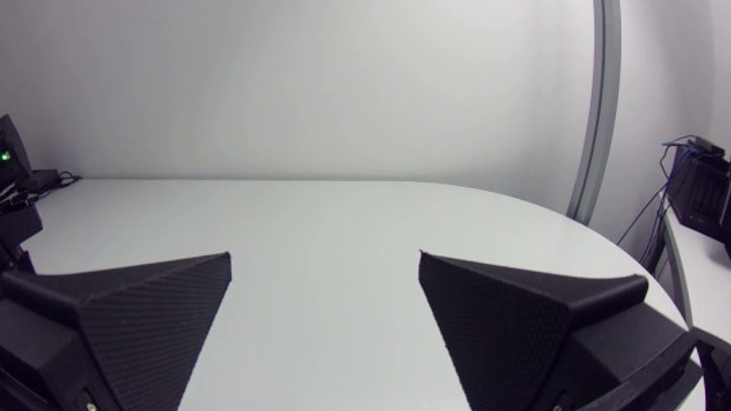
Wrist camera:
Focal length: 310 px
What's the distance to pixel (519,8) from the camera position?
0.599 metres

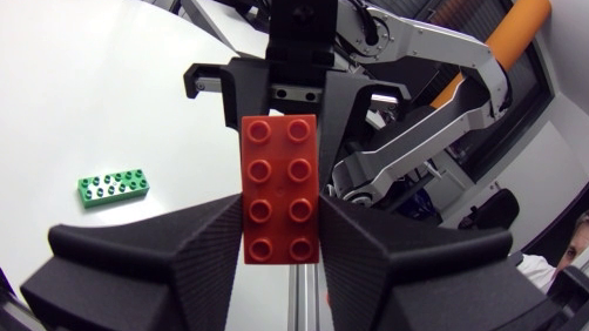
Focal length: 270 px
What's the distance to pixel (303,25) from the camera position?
0.160 metres

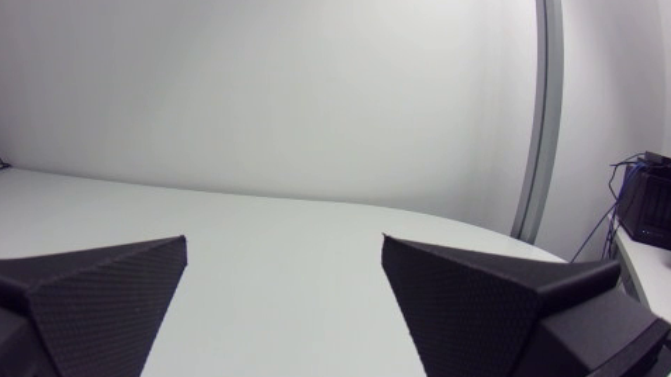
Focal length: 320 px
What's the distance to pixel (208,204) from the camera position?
0.670 metres

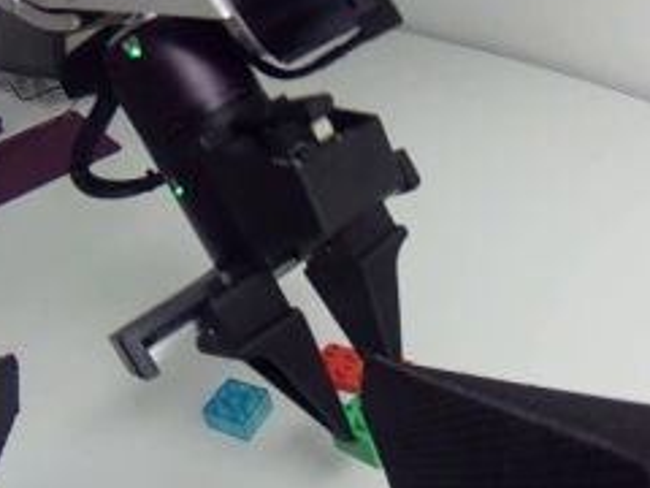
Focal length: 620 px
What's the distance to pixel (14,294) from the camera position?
0.544 metres

